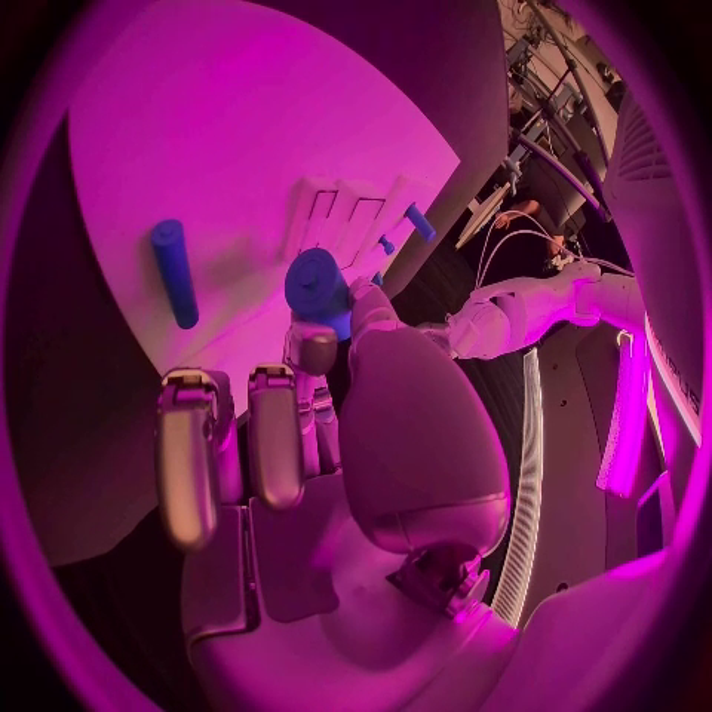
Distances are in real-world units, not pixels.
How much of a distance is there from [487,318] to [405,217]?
18.7cm

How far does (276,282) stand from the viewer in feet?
0.501

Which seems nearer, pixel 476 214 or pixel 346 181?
pixel 346 181

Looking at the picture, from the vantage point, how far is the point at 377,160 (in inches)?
4.88

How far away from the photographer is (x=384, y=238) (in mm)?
225

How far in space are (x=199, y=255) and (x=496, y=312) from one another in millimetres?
377

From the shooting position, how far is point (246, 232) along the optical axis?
0.097m

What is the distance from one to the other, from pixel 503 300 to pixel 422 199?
0.213 m

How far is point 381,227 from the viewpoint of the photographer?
0.210 meters

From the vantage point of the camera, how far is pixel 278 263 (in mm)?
137

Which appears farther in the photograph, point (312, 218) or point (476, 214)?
point (476, 214)

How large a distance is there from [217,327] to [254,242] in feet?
0.203

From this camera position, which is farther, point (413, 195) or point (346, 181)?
point (413, 195)

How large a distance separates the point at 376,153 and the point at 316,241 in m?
0.070

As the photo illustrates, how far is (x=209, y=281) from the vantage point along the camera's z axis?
0.325ft

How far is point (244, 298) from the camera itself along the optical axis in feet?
0.443

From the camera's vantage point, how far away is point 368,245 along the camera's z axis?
0.710ft

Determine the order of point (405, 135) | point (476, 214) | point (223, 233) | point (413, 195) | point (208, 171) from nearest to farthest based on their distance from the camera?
point (208, 171) → point (223, 233) → point (405, 135) → point (413, 195) → point (476, 214)

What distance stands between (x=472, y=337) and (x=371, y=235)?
0.716 feet

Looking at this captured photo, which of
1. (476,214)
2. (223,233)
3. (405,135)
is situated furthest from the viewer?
(476,214)

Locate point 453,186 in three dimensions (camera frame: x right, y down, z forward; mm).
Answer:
(189, -249, 288)

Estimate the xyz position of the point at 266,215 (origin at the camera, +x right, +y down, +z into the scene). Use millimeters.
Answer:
(-49, -65, 99)

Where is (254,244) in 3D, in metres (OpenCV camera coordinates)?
(-0.059, -0.055, 0.107)
